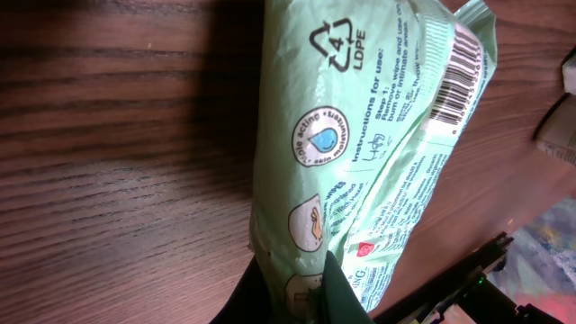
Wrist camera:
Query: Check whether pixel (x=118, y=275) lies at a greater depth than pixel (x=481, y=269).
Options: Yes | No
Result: No
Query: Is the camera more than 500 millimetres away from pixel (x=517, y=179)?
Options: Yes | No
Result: No
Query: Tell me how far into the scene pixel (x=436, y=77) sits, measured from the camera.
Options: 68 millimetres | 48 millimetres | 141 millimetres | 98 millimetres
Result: 68 millimetres
